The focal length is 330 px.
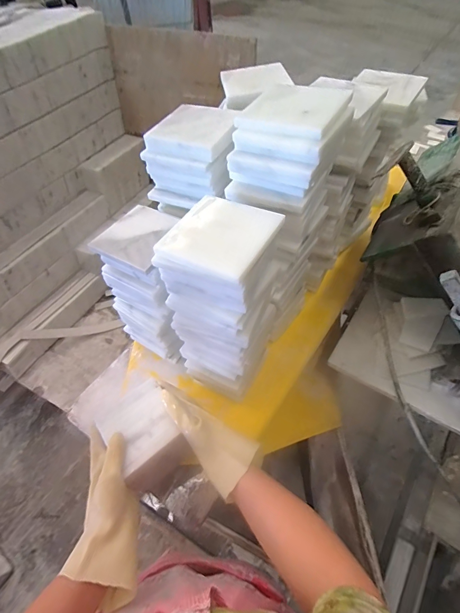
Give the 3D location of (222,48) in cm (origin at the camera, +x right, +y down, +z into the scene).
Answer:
(-2.4, -88.0, 111.6)

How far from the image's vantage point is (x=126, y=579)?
14.15 inches

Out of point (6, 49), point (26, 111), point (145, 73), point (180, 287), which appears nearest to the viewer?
point (180, 287)

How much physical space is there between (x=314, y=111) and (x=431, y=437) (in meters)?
1.093

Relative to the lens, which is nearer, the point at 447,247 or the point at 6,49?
the point at 447,247

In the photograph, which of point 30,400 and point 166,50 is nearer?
point 166,50

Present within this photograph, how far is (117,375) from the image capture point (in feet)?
2.037

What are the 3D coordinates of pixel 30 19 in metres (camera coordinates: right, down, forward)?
(-0.787, -1.134, 1.293)

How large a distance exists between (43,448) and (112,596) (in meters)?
1.175

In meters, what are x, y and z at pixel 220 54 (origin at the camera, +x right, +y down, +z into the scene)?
(-0.034, -0.871, 1.129)

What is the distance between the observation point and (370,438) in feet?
3.938

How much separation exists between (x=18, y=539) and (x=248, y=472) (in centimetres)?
121.2

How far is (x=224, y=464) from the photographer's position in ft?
1.373

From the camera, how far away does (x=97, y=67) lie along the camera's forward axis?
4.310 feet

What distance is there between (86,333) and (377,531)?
1.278 metres

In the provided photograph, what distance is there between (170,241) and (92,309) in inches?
48.77

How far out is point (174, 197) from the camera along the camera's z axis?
1.570 feet

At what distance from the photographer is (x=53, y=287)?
1364 mm

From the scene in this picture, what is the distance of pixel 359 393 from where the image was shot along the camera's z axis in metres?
1.227

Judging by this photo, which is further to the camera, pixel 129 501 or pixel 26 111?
pixel 26 111

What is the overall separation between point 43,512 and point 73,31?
1.730 m

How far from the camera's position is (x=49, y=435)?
138.0 centimetres

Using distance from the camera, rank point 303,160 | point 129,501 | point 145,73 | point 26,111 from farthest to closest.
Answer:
point 145,73, point 26,111, point 129,501, point 303,160
